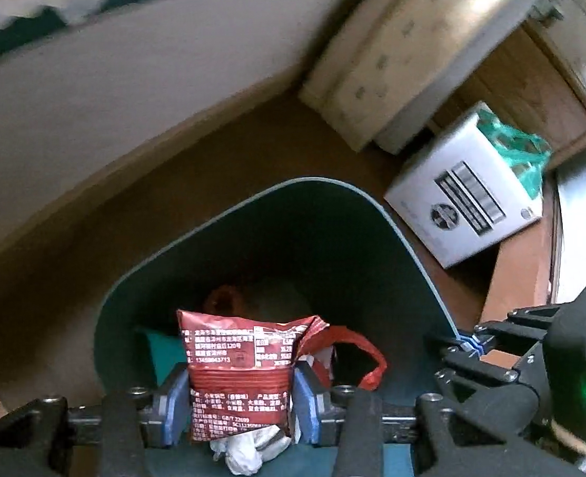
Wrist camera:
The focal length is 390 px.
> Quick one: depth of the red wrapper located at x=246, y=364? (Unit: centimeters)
roughly 13.1 centimeters
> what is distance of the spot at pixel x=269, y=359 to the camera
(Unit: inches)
roughly 5.2 inches
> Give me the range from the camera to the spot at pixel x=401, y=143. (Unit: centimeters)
roughly 75.5 centimeters
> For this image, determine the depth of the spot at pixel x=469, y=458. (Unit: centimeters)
roughly 6.3 centimeters
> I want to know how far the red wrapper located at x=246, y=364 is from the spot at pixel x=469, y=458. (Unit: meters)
roughly 0.086 meters
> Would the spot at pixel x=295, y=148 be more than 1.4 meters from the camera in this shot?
nope
